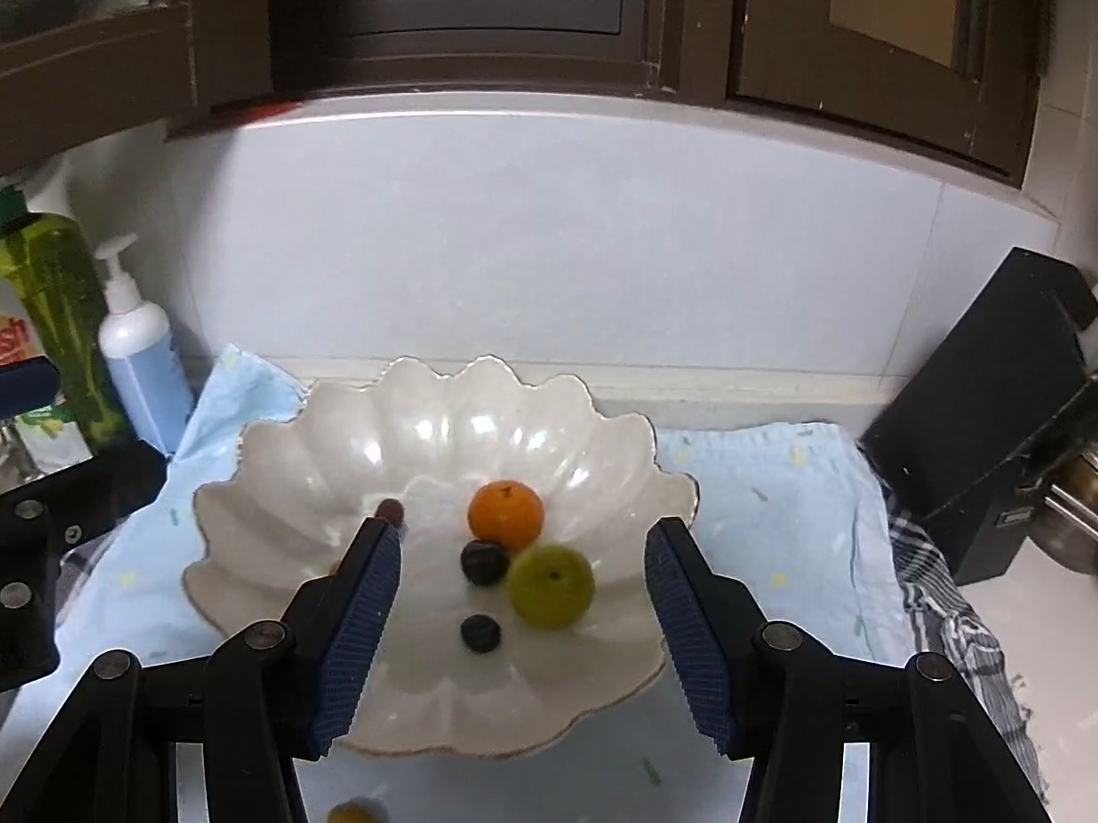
Suppose the frame gets spun around a half turn. Would the orange located at 506,513 then be to the right or left of the green bottle located at 55,275? Answer: left
If the image were rotated 90 degrees clockwise, would the black knife block located at 989,464 be above or below the green fruit located at 551,581? Answer: below
Which side of the black knife block located at 989,464 would you tap to send it away from the middle of the picture, left or right? Answer: left
Pushing the green bottle located at 55,275 over toward the green fruit located at 551,581: left or right, camera view? Answer: right
